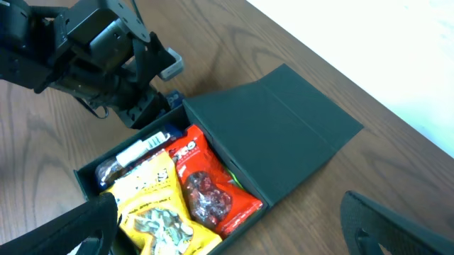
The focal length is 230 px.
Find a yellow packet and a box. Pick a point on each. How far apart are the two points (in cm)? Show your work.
Yellow packet: at (158, 226), depth ≈ 29.0 cm
Box: at (277, 128), depth ≈ 38.7 cm
Gap in the image plane ≈ 21.1 cm
Depth gap = 38.7 - 29.0 = 9.7 cm
Straight-line distance = sqrt(gap in the image plane^2 + depth gap^2) = sqrt(21.1^2 + 9.7^2) = 23.2 cm
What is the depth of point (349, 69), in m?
0.470
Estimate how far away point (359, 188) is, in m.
0.360
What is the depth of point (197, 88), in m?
0.472
